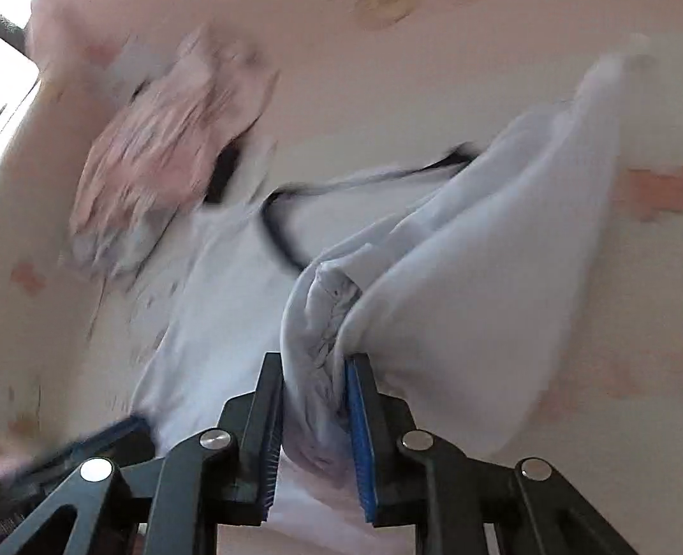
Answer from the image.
How much farther the surface at column 416, row 79 is than the surface at column 584, row 400 from the camera: 15.9 cm.
How much farther the surface at column 364, row 113 is than the surface at column 579, row 116 from the camera: 17.5 cm.
How much farther the surface at column 180, row 210 is than the surface at column 213, row 381 from the camera: 13.6 cm.
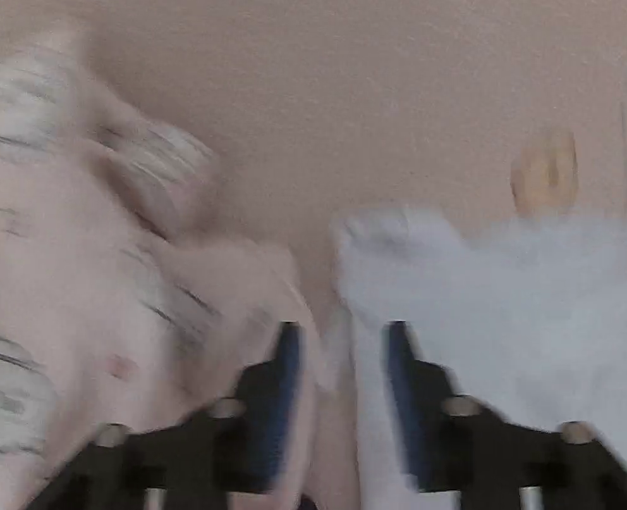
How much farther the surface at column 524, row 301 is than the surface at column 445, row 469 from the camera: 16.5 cm.
How much farther the surface at column 584, row 173 is than the surface at column 396, row 83 from the camera: 7.3 cm.
How much farther the surface at column 605, row 62 is than the surface at column 519, row 30 from the camera: 2.7 cm.
